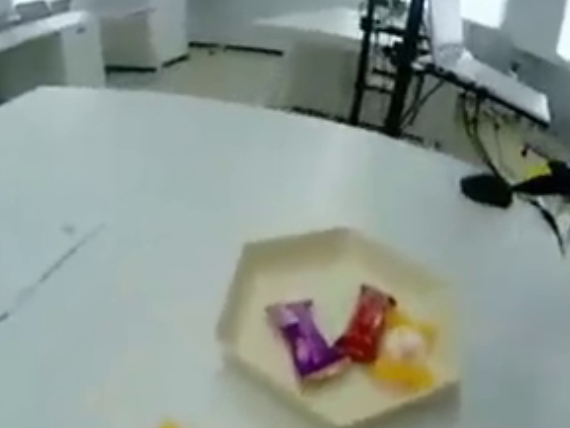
camera to the point at (62, 271) distance pls
Answer in centimetres.
Answer: 38.0cm
Relative to the camera, is the point at (129, 81) farther off than the point at (255, 123)?
Answer: yep
What's the camera depth reading for the point at (517, 243) in centimetres?
Answer: 51.7cm
